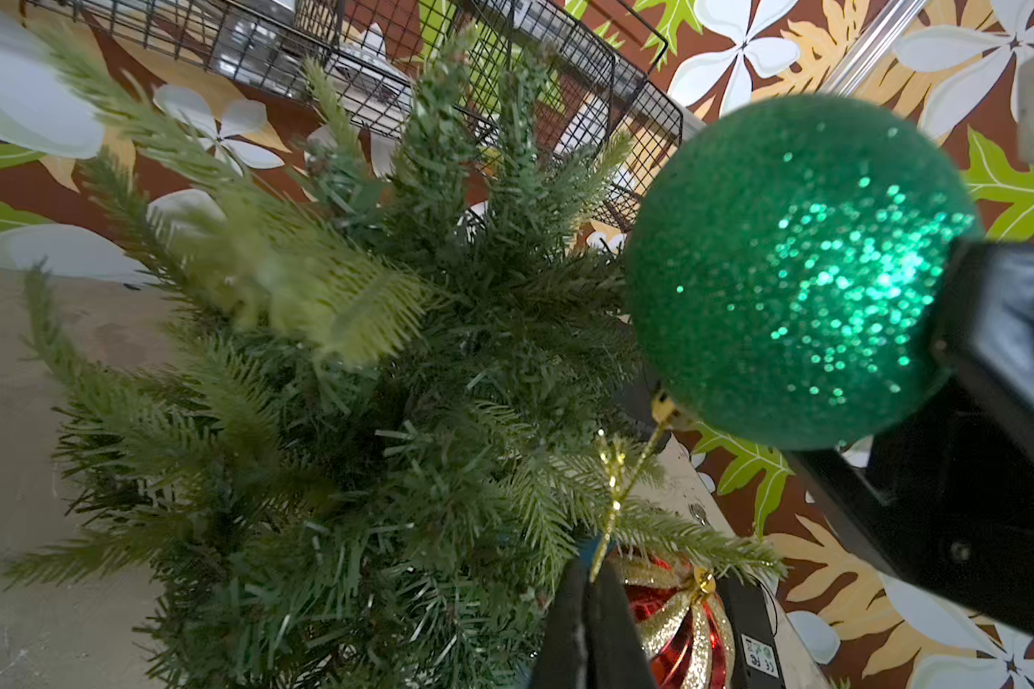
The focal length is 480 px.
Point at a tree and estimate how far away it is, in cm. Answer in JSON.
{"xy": [348, 482], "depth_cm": 19.7}
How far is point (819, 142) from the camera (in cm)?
6.6
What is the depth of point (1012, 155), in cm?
61.1
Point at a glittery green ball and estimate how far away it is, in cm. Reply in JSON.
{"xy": [803, 216], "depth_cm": 6.5}
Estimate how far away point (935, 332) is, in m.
0.06
